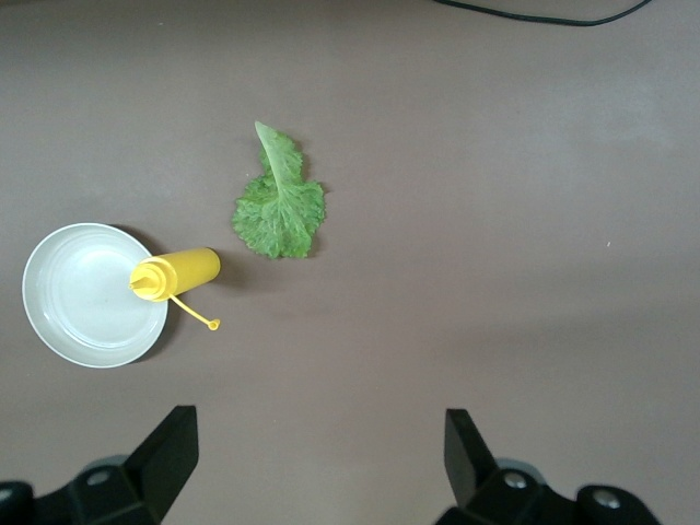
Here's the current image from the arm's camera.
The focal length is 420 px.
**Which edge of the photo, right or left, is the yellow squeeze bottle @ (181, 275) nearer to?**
left

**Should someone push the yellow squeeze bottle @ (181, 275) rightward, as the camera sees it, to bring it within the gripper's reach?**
yes

